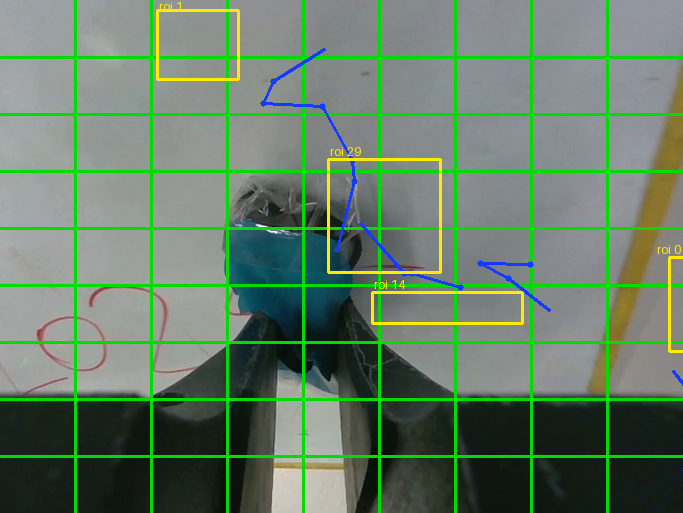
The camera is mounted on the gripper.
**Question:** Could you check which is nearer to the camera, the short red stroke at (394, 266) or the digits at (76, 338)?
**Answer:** the short red stroke

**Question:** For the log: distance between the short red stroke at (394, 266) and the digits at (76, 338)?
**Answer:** approx. 15.4 cm

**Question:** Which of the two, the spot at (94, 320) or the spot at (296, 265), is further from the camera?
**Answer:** the spot at (94, 320)

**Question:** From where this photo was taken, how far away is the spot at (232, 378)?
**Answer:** approx. 8.4 cm

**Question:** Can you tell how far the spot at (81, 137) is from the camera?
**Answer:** approx. 12.2 cm

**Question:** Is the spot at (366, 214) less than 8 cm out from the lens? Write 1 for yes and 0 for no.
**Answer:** 0

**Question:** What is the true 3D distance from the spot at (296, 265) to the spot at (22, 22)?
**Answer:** approx. 8.4 cm

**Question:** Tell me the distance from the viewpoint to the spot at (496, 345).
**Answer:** approx. 17.6 cm

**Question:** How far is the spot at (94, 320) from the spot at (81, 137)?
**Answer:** approx. 9.8 cm

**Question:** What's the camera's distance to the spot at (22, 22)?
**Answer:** approx. 10.0 cm

